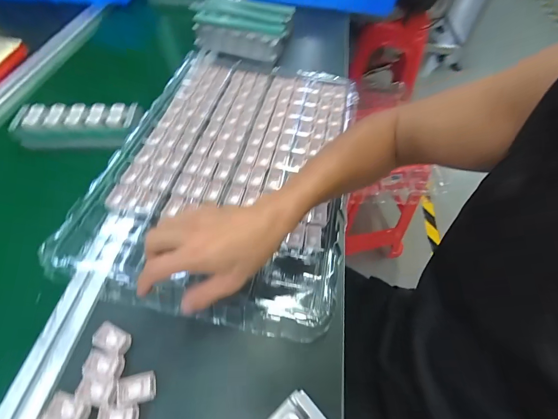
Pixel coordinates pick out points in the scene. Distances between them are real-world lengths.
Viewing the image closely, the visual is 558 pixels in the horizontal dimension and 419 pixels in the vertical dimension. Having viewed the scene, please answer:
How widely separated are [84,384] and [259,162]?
0.35 m

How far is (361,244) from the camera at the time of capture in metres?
1.10

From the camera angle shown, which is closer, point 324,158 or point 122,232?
point 324,158

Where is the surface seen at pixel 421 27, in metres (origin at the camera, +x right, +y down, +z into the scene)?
(0.663, -0.847, 1.420)

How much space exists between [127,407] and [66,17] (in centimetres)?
111.8

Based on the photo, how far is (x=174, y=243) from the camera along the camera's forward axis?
30.1 centimetres

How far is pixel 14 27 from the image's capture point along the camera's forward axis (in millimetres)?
953

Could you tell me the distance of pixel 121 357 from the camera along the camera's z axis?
323 millimetres

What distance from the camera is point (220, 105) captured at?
0.57 meters

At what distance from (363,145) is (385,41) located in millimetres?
1351

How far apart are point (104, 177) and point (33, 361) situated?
0.23 meters

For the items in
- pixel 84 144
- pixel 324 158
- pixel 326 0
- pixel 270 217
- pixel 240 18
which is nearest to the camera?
pixel 270 217

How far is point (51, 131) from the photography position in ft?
1.67

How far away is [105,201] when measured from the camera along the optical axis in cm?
42.5

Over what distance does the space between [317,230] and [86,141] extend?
42.5 centimetres

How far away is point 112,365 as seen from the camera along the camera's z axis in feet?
1.05

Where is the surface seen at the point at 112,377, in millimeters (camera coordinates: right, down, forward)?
(-170, 173, 313)

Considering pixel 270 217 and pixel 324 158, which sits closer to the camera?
pixel 270 217

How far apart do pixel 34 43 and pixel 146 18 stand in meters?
0.40

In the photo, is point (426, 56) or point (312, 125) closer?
point (312, 125)

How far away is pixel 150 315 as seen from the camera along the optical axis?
358 mm

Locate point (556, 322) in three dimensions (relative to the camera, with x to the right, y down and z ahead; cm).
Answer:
(17.6, 7.1, 19.3)

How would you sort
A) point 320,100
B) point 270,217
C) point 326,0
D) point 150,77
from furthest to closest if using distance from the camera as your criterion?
point 150,77
point 326,0
point 320,100
point 270,217
